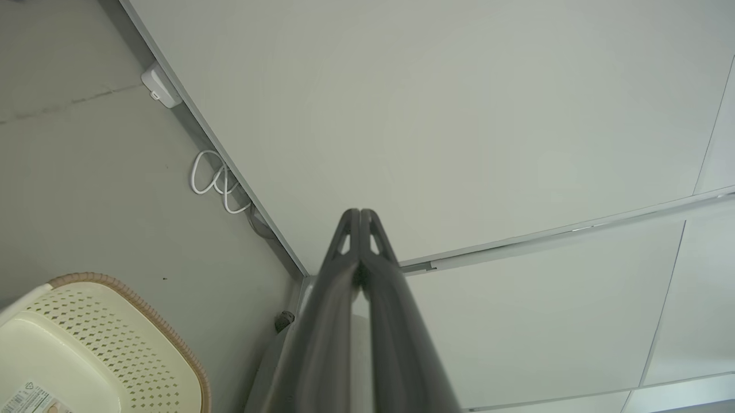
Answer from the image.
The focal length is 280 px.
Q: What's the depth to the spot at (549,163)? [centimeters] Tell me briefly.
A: Somewhere near 71.5 cm.
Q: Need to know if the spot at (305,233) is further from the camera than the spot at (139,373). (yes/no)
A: yes
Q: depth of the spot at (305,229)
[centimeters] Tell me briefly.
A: About 87.3 cm from the camera.
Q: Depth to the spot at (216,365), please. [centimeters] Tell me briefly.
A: About 62.2 cm.
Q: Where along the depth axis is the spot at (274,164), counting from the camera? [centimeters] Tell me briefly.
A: Depth: 75.2 cm.
